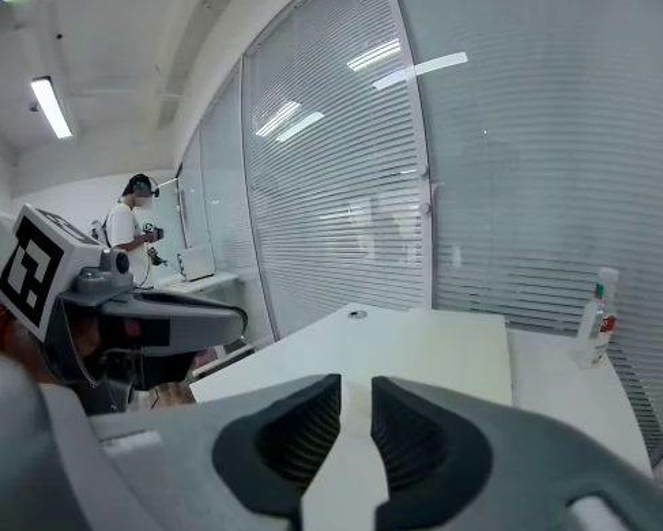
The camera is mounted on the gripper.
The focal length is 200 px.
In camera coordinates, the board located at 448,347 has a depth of 34.6 centimetres.
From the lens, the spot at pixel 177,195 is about 344.9 centimetres away.
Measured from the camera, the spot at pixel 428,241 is 56.8 centimetres away.
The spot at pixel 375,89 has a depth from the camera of 58.7 centimetres.
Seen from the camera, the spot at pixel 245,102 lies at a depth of 115.9 centimetres.
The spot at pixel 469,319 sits 42.2 centimetres from the camera.
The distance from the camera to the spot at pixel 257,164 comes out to 115.4 centimetres.
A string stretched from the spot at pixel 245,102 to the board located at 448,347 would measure 171.6 centimetres.
